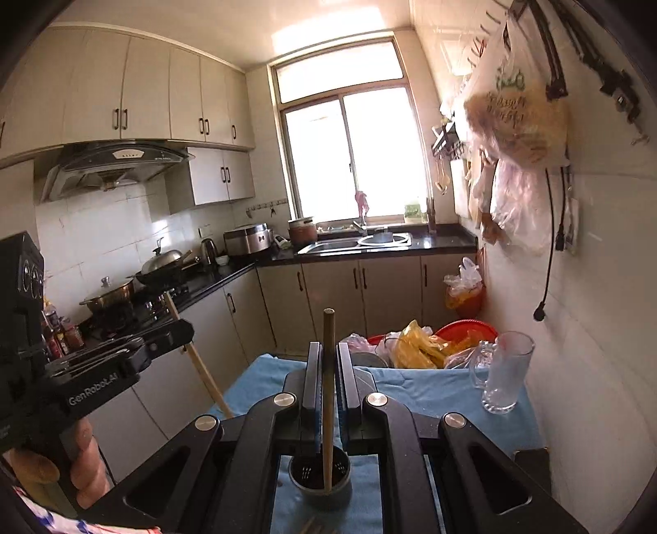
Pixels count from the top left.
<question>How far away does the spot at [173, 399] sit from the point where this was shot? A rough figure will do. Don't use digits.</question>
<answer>Ninety-eight centimetres</answer>
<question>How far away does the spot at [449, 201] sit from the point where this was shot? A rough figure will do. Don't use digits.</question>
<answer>One hundred fifty-eight centimetres</answer>
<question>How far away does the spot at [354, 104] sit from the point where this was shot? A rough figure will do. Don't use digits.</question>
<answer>One hundred sixty-seven centimetres</answer>
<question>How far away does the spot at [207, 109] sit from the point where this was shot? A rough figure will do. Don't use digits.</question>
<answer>One hundred thirty-five centimetres</answer>
